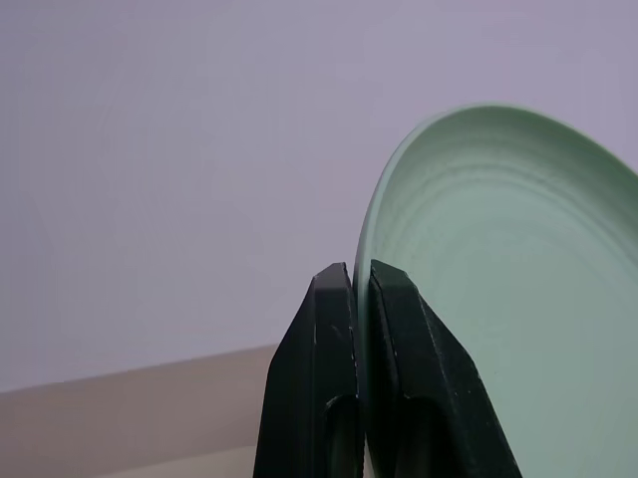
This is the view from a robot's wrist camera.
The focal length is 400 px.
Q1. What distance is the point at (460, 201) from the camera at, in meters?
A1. 0.145

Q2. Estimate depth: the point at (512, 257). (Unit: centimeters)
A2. 14.8

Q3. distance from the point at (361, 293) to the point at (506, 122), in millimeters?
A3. 114

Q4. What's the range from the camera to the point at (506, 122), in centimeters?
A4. 15.6

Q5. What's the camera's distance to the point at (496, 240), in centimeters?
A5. 14.7

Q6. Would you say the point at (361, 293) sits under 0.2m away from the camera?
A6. yes

